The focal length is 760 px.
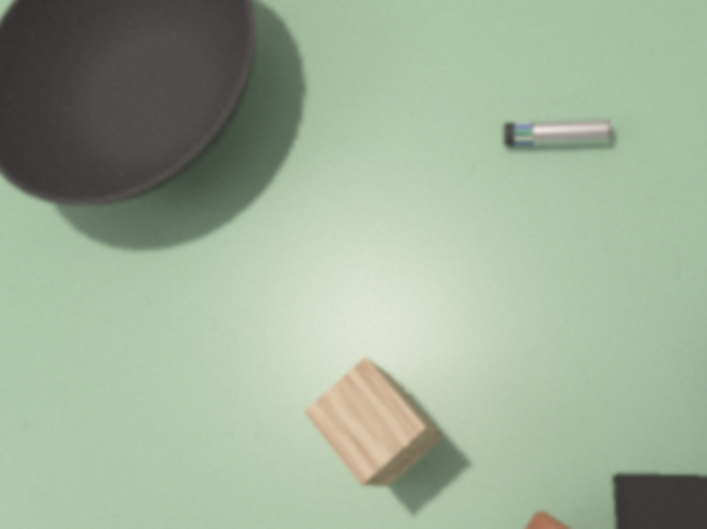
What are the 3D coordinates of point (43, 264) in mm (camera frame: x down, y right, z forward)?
(0, -159, 387)

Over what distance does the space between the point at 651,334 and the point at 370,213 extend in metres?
0.129

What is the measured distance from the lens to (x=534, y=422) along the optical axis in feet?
0.992

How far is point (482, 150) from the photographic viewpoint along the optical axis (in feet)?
1.120

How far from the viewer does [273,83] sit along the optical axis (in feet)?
1.252

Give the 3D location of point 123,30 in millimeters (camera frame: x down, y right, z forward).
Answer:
(-126, -124, 407)

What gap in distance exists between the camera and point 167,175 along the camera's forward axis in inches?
12.96

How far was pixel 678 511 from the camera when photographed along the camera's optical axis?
242 millimetres

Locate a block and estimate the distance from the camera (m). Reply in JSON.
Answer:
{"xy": [372, 424], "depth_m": 0.276}

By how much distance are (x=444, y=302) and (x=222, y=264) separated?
0.108 meters

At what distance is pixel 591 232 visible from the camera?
0.318 meters

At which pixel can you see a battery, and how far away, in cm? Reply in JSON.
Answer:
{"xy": [556, 131], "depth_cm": 32.4}

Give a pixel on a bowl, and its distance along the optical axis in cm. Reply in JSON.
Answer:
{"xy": [117, 68], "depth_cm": 40.6}

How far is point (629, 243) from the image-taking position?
0.313 metres

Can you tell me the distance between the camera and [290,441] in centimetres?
32.6
